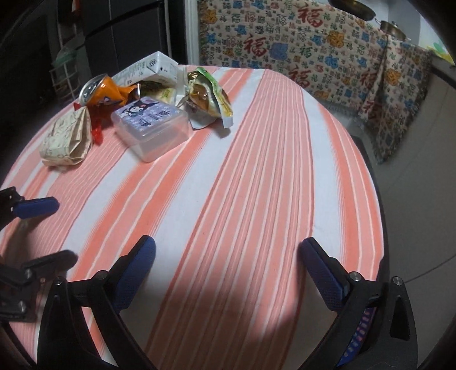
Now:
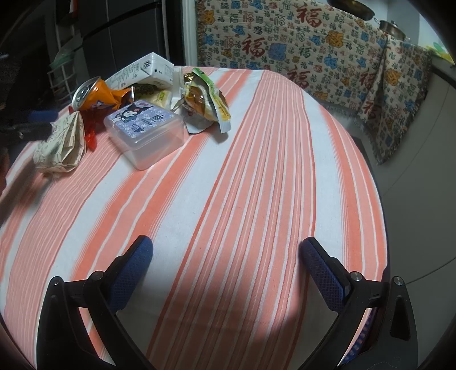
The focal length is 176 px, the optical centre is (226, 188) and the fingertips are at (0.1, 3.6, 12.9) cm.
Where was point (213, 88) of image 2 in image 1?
[216, 86]
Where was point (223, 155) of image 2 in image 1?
[226, 148]
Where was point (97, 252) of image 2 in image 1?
[104, 238]
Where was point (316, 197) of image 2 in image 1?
[314, 188]
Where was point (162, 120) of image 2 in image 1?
[168, 116]
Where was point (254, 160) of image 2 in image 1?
[255, 153]
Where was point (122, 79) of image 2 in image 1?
[128, 77]
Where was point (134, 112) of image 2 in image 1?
[141, 108]
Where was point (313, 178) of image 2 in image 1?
[311, 171]
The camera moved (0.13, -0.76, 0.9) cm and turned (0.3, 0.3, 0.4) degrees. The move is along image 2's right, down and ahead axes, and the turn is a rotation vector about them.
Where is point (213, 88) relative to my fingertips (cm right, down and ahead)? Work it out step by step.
Same point in image 1: (216, 86)
Lens distortion: too large to triangulate
Depth by eye ≈ 16.8 cm
Right of the camera ≈ -1.4 cm
Down from the camera ≈ -10.8 cm
From the fingertips = (right, down, depth) - fingertips = (-1.4, -10.8, 16.8) - (0.1, 3.6, 12.9) = (-1.5, -14.4, 3.9) cm
Is that point where the fingertips would close? no
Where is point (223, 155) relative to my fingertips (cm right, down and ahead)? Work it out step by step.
Same point in image 1: (226, 148)
Lens distortion: small
With the camera's turn undone = (226, 148) rotated by (-0.3, -0.3, -0.4) degrees = (225, 149)
Parallax in y = 149 - 155 = -6 px, too small to triangulate
Depth by eye ≈ 16.2 cm
Right of the camera = (x - centre x) · depth / focal length = (223 - 226) · 16.2 / 176 = -0.3 cm
Down from the camera = (y - centre y) · depth / focal length = (155 - 188) · 16.2 / 176 = -3.0 cm
From the fingertips = (right, down, depth) - fingertips = (-0.3, -3.0, 16.2) - (0.1, 3.6, 12.9) = (-0.4, -6.6, 3.3) cm
Is that point where the fingertips would close? no
